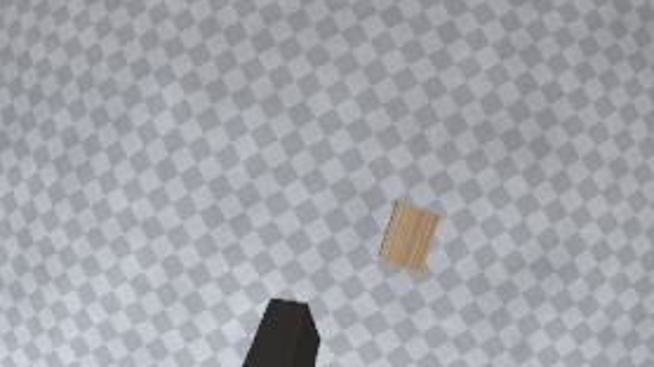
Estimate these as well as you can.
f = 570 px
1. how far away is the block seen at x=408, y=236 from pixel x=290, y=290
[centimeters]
9.4 centimeters
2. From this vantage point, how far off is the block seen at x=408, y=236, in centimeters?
38.2 centimeters
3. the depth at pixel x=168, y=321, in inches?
16.2 inches
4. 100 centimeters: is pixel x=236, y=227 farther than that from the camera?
No
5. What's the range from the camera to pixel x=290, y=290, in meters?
0.405 meters
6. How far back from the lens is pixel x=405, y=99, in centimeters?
40.1 centimeters
